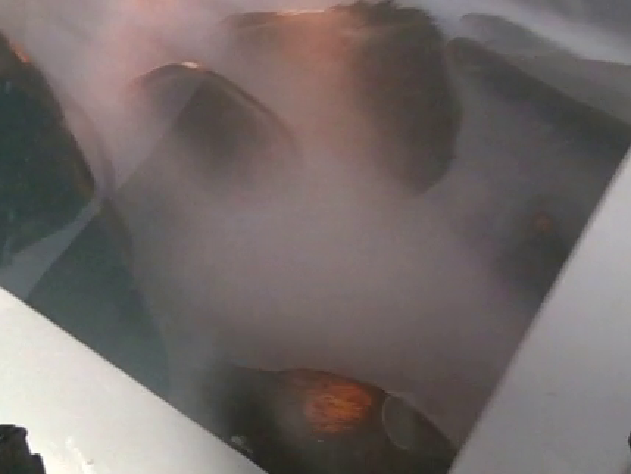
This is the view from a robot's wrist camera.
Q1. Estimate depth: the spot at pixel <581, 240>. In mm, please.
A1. 123 mm

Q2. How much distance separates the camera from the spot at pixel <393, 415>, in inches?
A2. 4.9 in

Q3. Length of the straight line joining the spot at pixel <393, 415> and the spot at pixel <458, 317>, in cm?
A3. 2.3 cm

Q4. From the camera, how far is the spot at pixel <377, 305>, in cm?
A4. 12.7 cm

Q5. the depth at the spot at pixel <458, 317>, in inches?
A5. 4.9 in

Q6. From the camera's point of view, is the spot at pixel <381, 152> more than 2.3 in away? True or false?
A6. True

